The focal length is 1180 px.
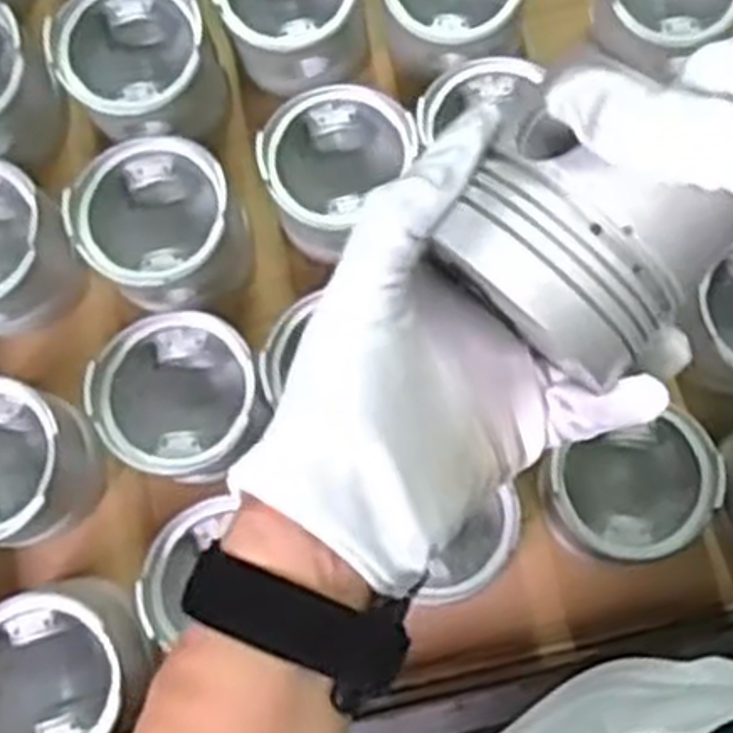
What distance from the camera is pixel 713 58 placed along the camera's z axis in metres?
0.345

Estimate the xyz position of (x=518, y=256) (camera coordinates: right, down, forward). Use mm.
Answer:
(47, -34, 359)

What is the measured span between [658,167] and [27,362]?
46.8 centimetres

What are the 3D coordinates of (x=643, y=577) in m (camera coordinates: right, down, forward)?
(0.156, 0.118, 0.669)

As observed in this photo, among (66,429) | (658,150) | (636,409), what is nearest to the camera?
(658,150)

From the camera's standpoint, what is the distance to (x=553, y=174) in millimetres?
359

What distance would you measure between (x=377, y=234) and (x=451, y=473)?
0.260 feet

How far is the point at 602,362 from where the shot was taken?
0.373 metres

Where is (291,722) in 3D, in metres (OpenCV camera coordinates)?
(-0.021, 0.100, 0.350)

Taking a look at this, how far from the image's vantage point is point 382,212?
0.365 m

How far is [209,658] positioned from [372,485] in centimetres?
6.7

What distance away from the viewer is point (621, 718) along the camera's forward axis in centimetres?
41.9

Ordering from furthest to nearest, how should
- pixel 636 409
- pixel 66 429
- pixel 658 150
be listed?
pixel 66 429 > pixel 636 409 > pixel 658 150

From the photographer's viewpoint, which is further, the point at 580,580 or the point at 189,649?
the point at 580,580

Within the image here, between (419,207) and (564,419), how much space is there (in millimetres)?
96

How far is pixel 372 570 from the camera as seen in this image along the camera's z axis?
36.4 cm

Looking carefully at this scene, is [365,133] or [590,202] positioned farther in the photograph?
[365,133]

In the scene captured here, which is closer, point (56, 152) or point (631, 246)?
point (631, 246)

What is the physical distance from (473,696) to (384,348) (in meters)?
0.301

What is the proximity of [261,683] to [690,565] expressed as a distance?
0.383 metres

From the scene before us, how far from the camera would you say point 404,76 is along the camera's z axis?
716 mm

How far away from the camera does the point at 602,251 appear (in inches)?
14.07

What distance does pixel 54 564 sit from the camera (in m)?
0.680
